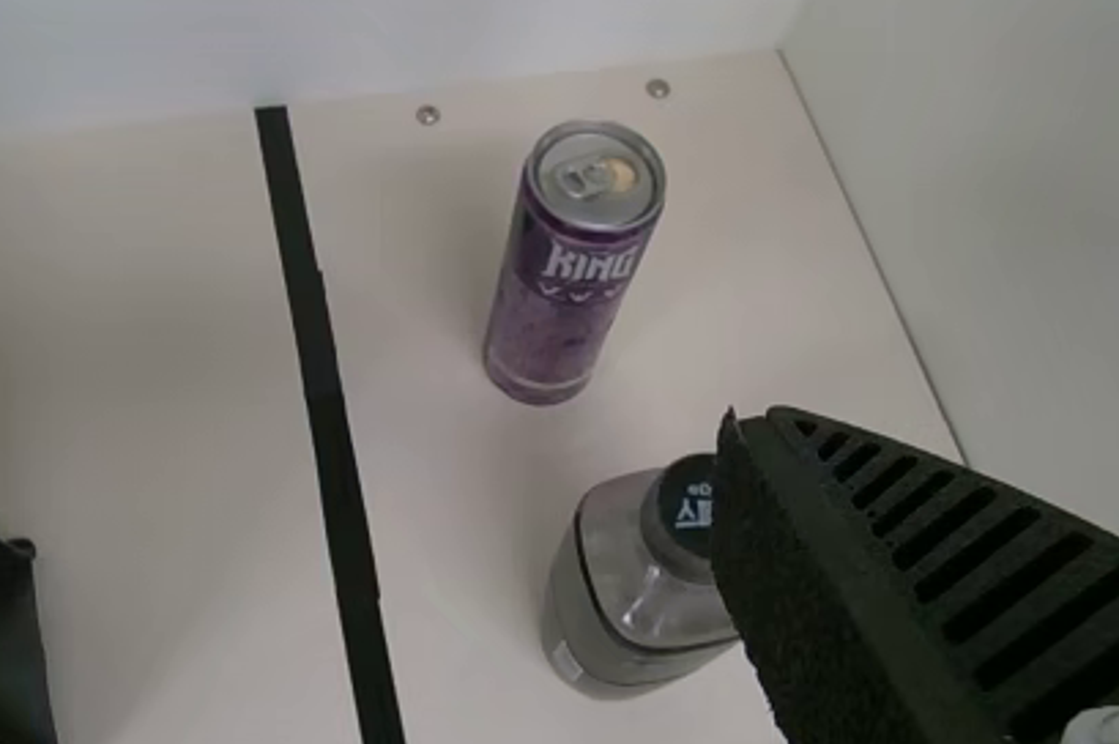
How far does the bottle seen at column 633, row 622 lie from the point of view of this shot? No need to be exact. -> It's 37 centimeters away.
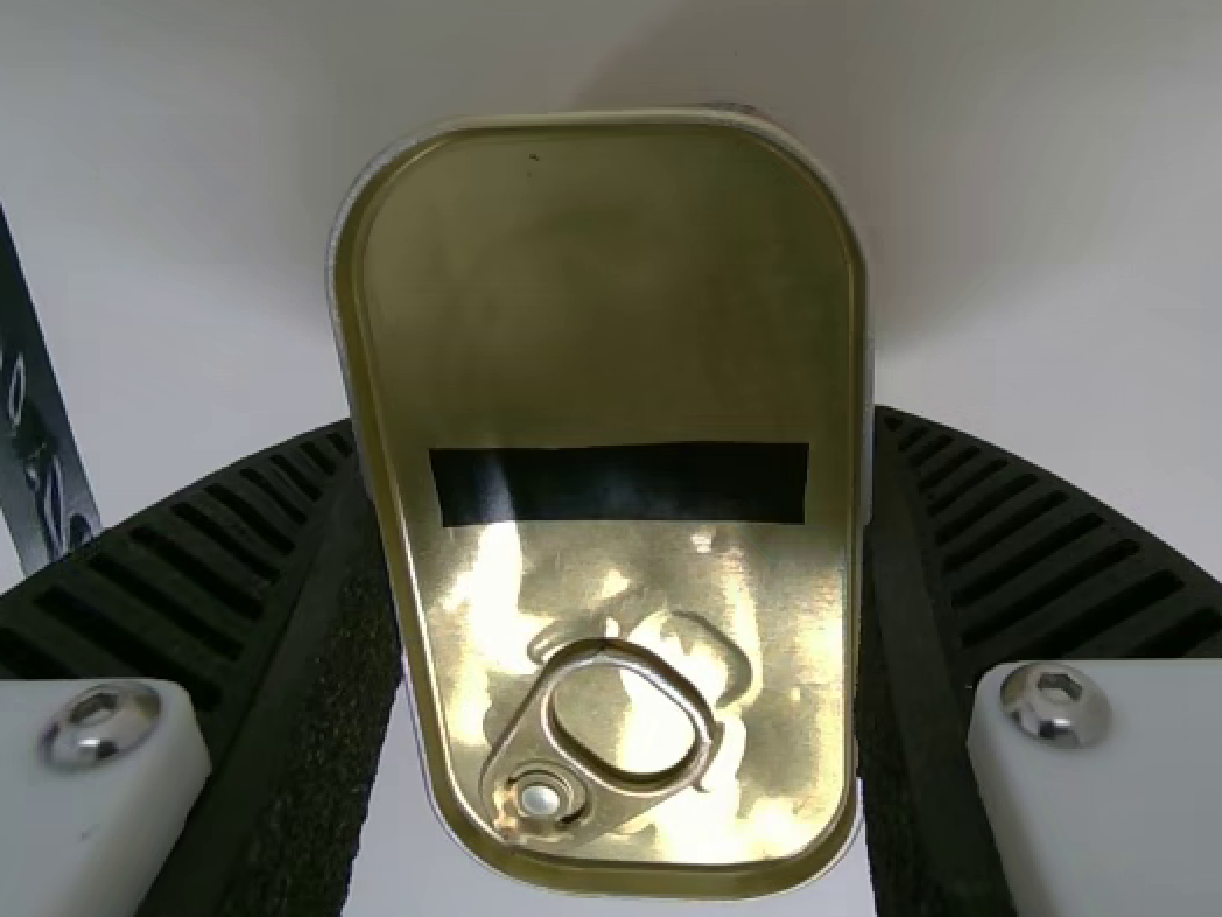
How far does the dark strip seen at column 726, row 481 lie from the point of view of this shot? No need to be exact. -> It's 10 centimeters away.
